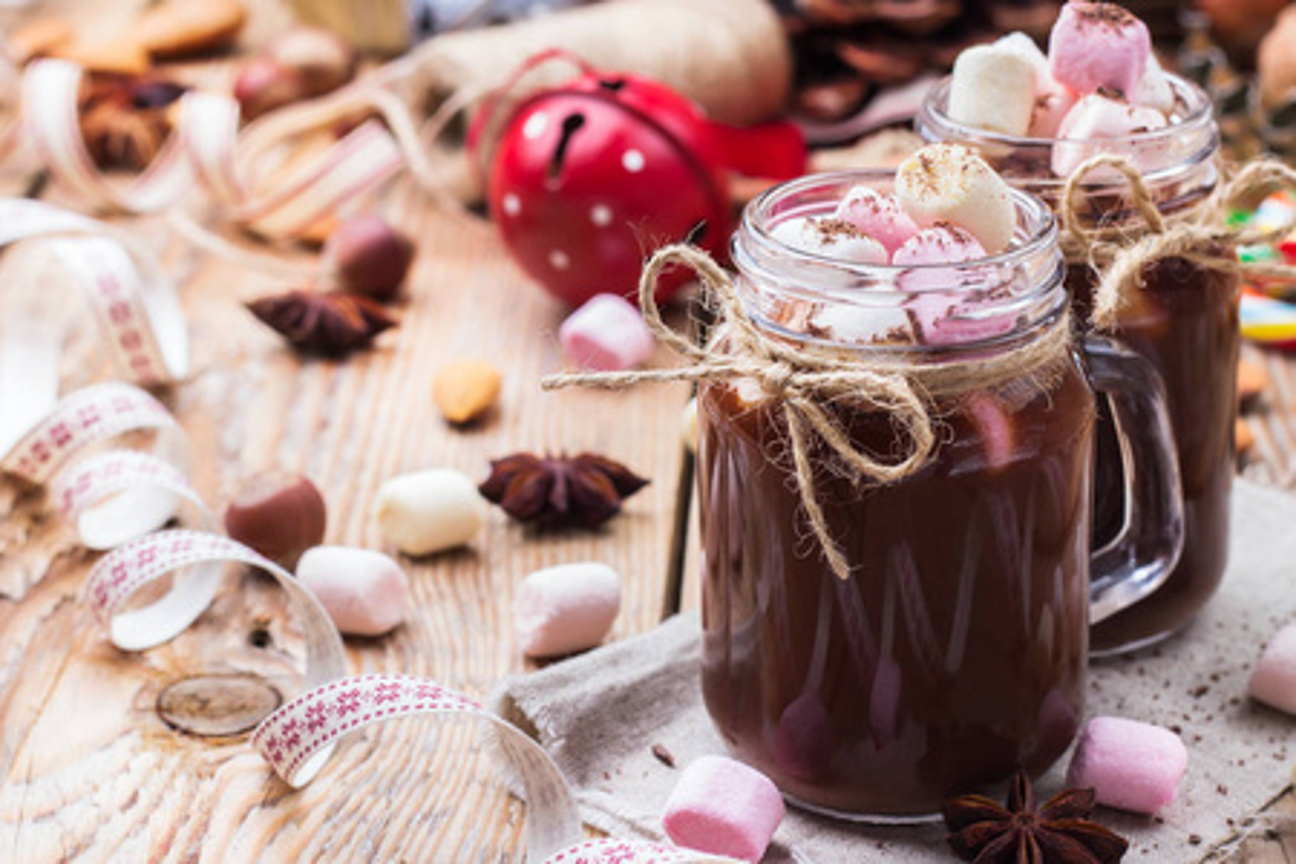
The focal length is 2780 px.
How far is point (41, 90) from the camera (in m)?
0.839
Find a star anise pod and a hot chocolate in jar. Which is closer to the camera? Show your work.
Star anise pod: at (560, 488), depth ≈ 66.2 cm
Hot chocolate in jar: at (905, 485), depth ≈ 50.5 cm
Compare the depths: 50.5 < 66.2
Closer to the camera: hot chocolate in jar
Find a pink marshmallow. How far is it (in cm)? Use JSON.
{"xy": [1127, 764], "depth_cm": 54.1}
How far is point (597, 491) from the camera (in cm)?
66.2
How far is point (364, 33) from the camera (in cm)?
98.2
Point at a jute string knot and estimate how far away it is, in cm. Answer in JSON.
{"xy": [819, 384], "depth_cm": 49.6}
